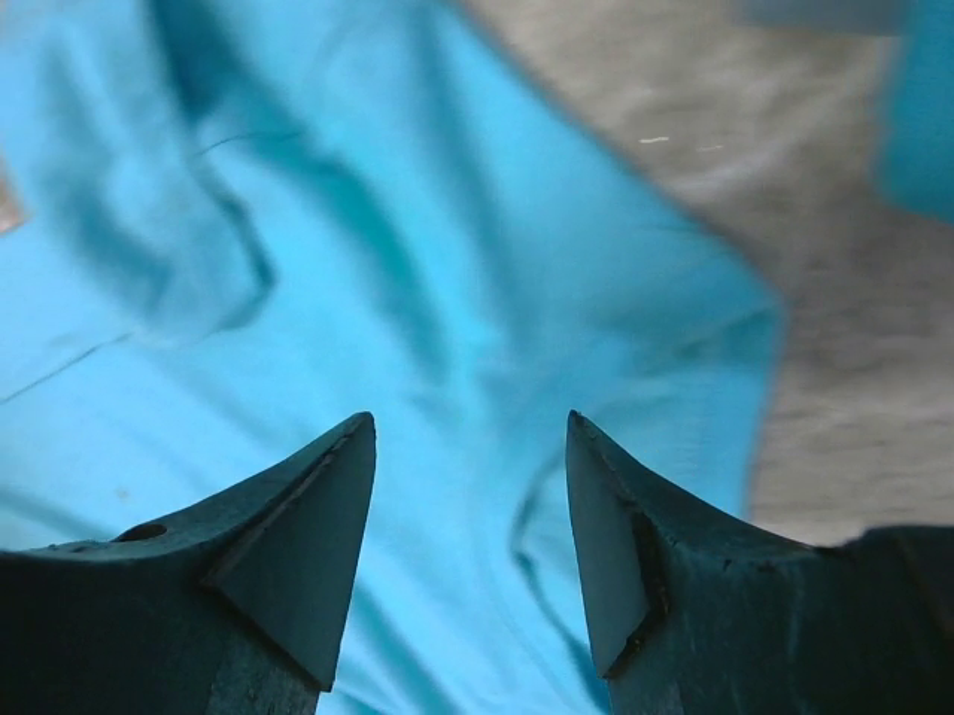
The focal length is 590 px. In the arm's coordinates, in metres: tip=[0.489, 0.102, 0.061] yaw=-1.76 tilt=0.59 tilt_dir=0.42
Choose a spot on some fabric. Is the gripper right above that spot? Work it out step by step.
Fabric: pixel (313, 215)
Where the gripper would land: (521, 364)
Error right in the picture ≈ -0.059 m
Error up in the picture ≈ 0.046 m
Picture right, in the arm's axes = (cos(yaw), sin(yaw)) = (cos(-1.76), sin(-1.76)) = (-0.188, -0.982)
Picture up, in the arm's axes = (-sin(yaw), cos(yaw)) = (0.982, -0.188)
Move = error right * picture right + error up * picture up = -0.059 * (-0.188, -0.982) + 0.046 * (0.982, -0.188) = (0.056, 0.049) m
Goal = tip + move = (0.489, 0.102) + (0.056, 0.049) = (0.545, 0.151) m
Length of the move = sqrt(0.056^2 + 0.049^2) = 0.074 m
Lined up (within 0.02 m)? 0.074 >= 0.02, so no
